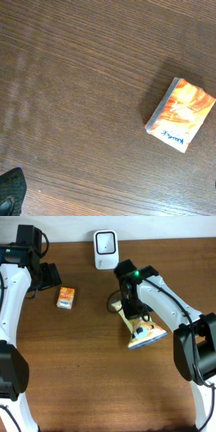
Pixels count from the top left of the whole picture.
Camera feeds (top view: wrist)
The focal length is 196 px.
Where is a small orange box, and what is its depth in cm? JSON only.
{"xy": [182, 114], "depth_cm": 22.1}
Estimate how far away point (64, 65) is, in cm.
24.7
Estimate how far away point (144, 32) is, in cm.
24.2
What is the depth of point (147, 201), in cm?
26.5
